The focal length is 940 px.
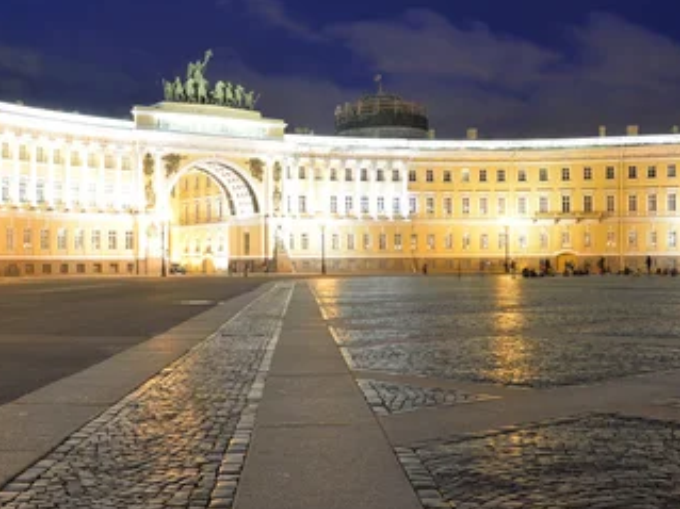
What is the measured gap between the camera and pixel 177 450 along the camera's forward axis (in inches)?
280

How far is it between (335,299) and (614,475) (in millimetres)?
30126

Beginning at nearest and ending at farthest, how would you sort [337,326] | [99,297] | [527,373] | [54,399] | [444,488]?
[444,488]
[54,399]
[527,373]
[337,326]
[99,297]

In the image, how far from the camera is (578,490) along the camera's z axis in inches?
232

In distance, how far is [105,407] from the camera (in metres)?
9.07

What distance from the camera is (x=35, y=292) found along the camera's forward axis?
145ft

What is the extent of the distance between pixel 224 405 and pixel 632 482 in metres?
4.40

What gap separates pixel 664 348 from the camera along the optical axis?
15231 mm

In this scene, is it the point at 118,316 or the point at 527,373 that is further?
the point at 118,316

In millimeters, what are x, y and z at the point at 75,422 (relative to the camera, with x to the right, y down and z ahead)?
(-2328, 1486, 8153)

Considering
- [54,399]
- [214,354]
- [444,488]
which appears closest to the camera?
[444,488]

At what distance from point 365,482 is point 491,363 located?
24.6 feet

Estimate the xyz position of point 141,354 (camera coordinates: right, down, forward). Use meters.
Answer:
(-2.97, 1.50, 13.94)

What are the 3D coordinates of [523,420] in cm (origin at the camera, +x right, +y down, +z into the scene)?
(161, 147, 844)

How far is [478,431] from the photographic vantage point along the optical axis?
794cm

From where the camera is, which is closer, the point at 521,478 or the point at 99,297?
the point at 521,478

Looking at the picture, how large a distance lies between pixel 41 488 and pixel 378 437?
8.70ft

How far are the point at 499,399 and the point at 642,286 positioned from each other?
47667mm

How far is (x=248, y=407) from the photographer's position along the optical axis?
915 cm

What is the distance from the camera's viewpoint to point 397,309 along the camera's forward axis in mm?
28363

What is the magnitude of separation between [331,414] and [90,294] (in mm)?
35216

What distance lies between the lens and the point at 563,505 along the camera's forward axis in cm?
554
